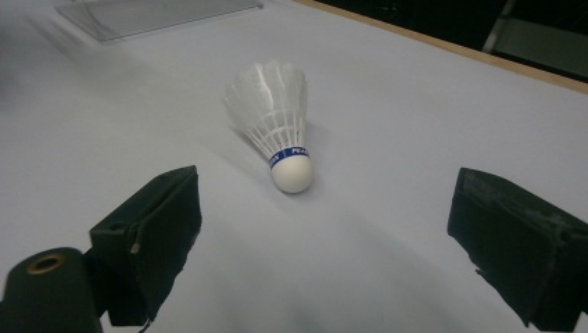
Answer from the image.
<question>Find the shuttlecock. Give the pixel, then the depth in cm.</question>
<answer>column 278, row 125, 18.9 centimetres</answer>
